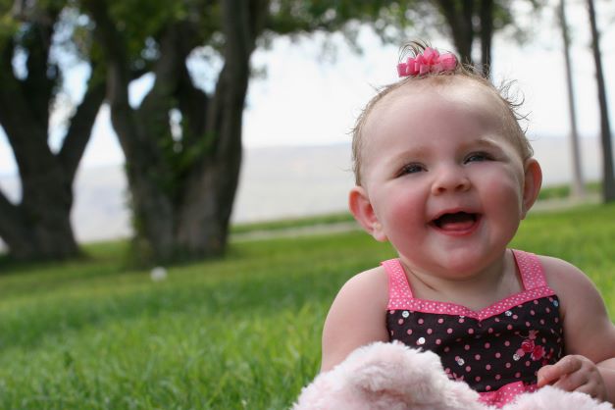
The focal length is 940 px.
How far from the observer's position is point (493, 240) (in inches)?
80.7

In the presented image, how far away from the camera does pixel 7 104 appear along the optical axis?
1784cm

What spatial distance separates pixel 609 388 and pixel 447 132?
25.7 inches

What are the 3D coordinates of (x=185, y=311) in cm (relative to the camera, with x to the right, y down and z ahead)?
(-77, 68, 595)

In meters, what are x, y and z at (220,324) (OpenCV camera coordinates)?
(-0.46, 0.62, 4.88)

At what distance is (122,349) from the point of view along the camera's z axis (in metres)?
4.39

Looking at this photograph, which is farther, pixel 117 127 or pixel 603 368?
pixel 117 127

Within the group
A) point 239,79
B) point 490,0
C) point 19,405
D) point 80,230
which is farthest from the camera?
point 80,230

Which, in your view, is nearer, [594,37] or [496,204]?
[496,204]

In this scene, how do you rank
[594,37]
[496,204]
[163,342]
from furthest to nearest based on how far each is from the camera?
[594,37] → [163,342] → [496,204]

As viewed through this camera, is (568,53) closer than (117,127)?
No

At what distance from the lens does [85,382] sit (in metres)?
3.41

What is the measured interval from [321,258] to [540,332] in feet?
28.1

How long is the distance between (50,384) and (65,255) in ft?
49.7

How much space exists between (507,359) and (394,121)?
0.58 m

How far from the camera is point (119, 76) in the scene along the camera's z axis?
12.8 meters

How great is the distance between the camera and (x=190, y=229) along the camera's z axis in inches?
537

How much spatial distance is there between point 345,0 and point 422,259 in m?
11.8

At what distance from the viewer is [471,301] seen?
211 cm

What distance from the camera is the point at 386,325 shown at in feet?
6.99

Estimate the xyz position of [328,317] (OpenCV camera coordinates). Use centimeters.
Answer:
(5, 26, 217)

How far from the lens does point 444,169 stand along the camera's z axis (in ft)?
6.66

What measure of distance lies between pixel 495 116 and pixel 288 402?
3.55 ft
